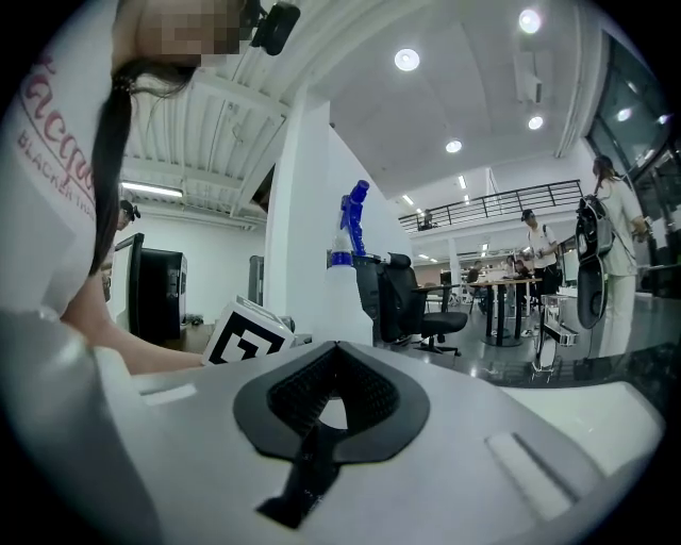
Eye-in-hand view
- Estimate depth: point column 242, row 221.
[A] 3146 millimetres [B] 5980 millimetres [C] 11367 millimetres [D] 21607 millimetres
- [A] 3146 millimetres
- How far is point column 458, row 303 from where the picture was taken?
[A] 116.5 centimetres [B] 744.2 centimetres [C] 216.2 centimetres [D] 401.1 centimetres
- [D] 401.1 centimetres
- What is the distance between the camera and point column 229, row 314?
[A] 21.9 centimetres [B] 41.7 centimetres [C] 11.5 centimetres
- [C] 11.5 centimetres
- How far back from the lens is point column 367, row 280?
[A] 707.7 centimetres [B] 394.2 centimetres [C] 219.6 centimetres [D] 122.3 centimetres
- [D] 122.3 centimetres
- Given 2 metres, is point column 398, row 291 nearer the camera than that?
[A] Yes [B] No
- [A] Yes
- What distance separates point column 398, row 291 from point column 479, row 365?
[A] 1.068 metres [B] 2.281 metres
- [A] 1.068 metres
